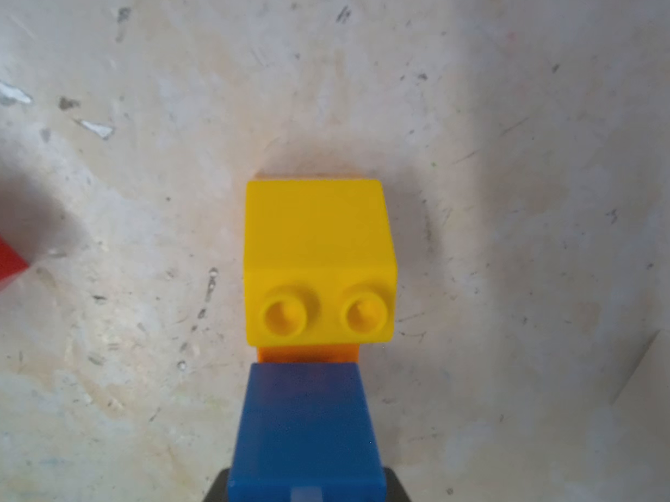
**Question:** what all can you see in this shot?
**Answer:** A yellow toy brick, an orange piece next to it, a blue block-like piece, a bit of something red on the left and a pale object at the right edge.

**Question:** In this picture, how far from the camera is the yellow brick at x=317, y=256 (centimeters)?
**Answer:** approx. 7.7 centimeters

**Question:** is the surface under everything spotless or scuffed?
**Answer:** Scuffed, with chips and marks

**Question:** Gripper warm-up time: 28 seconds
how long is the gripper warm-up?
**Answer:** 28 seconds

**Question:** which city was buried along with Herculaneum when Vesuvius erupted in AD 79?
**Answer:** Pompeii was buried in that eruption.

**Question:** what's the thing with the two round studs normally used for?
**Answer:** It's for clicking together with other pieces to build things in play.

